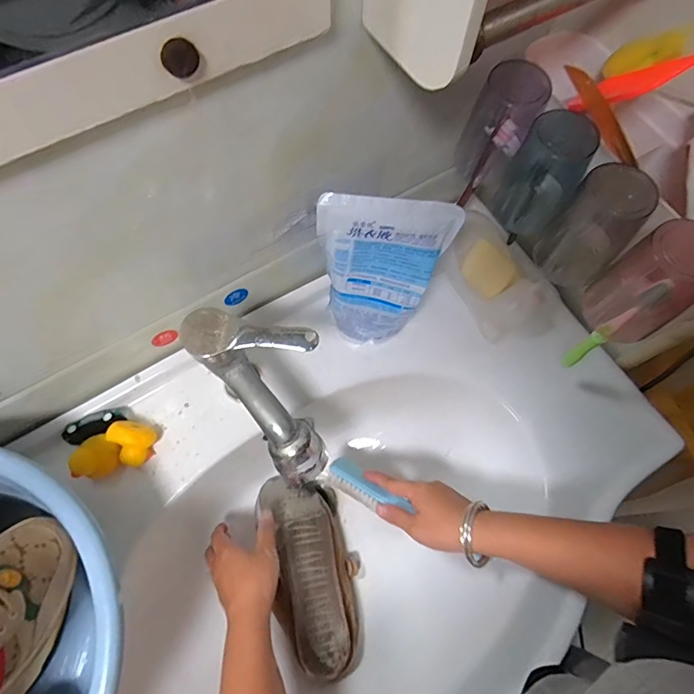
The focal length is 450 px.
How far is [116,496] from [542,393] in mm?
512

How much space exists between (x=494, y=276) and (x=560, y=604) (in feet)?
1.212

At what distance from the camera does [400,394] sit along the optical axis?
0.599m

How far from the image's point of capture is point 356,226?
1.333 ft

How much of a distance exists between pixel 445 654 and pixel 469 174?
508 millimetres

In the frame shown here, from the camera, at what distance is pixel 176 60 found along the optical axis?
25.1cm

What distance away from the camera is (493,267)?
560 mm

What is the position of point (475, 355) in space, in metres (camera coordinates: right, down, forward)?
(0.163, 0.010, 0.569)

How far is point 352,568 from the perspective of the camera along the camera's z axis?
22.57 inches

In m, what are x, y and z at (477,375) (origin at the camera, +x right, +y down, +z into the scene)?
(0.164, 0.036, 0.564)

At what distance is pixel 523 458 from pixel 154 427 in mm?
439

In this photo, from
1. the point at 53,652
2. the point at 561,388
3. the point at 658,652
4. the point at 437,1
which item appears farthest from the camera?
the point at 561,388

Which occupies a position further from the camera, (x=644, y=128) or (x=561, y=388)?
(x=561, y=388)

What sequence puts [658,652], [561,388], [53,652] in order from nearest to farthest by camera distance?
[658,652], [53,652], [561,388]

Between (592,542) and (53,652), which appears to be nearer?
(592,542)

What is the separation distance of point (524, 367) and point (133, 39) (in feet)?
1.664

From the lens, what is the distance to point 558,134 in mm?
386

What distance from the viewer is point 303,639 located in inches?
19.46

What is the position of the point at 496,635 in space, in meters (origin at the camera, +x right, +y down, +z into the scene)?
(0.158, 0.305, 0.473)

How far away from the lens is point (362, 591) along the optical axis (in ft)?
1.832

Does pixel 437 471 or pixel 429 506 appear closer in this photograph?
pixel 429 506

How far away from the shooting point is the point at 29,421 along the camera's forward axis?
0.468m

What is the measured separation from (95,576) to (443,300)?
0.457 metres
